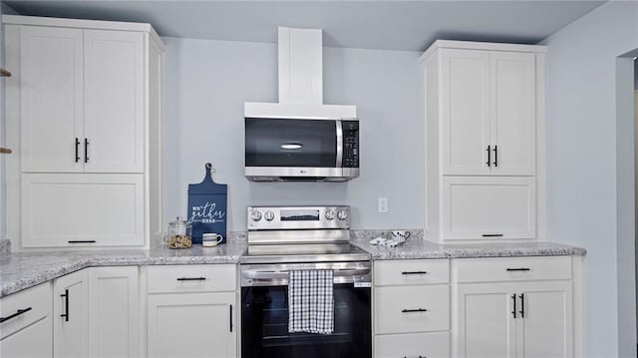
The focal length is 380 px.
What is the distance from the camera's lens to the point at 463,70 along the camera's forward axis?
2521 millimetres

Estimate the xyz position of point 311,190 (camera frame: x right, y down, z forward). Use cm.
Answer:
(-5, 9, 269)

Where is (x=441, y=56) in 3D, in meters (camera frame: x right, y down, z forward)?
(0.82, -0.82, 2.51)

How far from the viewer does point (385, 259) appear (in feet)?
6.97

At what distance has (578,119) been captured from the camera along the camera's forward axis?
2.31 meters

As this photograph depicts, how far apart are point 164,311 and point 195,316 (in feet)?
0.54

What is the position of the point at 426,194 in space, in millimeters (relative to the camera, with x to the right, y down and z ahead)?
(786, 117, 2752)

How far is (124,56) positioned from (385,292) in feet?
6.82

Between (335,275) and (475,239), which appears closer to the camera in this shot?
(335,275)

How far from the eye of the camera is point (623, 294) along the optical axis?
2068 millimetres

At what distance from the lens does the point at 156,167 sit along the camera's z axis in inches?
96.0

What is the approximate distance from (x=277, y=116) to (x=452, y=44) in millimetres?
1265

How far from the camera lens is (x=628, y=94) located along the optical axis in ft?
6.77

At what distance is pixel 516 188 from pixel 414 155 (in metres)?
0.73

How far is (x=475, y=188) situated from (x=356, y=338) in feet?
4.15

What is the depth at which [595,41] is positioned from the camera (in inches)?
86.4

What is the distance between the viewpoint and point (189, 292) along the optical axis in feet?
6.57

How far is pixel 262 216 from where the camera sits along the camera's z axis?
2.56 meters

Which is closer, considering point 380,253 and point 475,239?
point 380,253

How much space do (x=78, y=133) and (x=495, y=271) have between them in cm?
259
